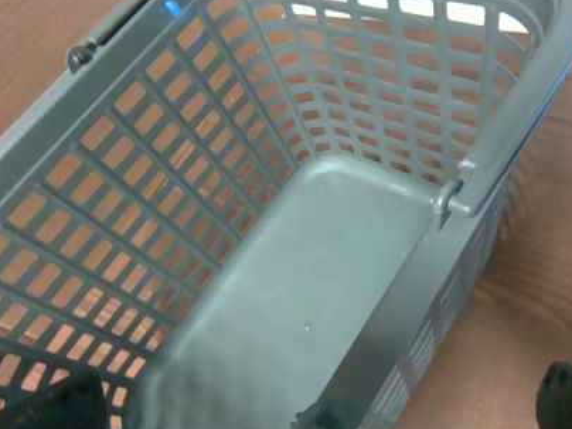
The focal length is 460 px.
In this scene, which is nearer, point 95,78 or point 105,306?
point 95,78

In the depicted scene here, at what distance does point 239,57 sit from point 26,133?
7.13 inches

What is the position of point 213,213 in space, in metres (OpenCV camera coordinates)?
(-0.069, -0.001, 0.448)

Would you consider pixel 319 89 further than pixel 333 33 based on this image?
Yes

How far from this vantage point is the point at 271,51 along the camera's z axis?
0.412m

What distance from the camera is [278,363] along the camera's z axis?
416 mm

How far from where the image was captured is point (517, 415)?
1.173ft

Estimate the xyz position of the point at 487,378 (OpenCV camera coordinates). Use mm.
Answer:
(174, 141, 380)

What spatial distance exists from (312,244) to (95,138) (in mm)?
222

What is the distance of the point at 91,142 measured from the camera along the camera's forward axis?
346 millimetres

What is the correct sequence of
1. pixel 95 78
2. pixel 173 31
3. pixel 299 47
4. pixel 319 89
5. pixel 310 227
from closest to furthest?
pixel 95 78 < pixel 173 31 < pixel 299 47 < pixel 319 89 < pixel 310 227

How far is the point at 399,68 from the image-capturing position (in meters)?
0.348

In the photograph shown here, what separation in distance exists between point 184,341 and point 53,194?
19.7 cm

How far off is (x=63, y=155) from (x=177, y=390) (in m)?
0.237

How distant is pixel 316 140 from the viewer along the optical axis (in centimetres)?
49.3

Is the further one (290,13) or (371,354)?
(290,13)

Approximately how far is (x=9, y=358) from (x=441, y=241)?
331 millimetres

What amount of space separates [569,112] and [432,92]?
0.762 feet

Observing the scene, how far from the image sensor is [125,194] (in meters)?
0.375

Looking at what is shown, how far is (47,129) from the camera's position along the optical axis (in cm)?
31.9

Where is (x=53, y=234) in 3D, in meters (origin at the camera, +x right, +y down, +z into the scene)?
(-0.171, 0.015, 0.351)

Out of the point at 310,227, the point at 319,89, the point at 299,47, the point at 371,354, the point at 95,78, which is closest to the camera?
the point at 371,354

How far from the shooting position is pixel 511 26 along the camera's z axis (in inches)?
10.57
